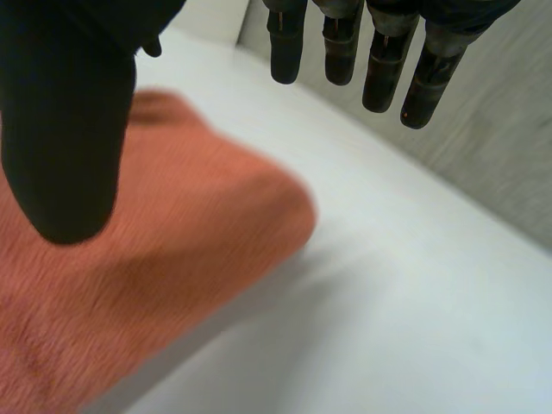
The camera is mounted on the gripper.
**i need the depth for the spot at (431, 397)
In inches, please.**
Close to 8.1 inches.

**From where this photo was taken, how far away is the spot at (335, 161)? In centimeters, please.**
Depth: 45.8 centimeters.

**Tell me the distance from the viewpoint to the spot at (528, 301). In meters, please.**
I'd estimate 0.352 meters.

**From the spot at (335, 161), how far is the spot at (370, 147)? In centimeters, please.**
My estimate is 15.3 centimeters.

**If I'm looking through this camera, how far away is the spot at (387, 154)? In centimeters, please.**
I'd say 59.0 centimeters.

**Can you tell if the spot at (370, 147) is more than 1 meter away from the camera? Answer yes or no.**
No.

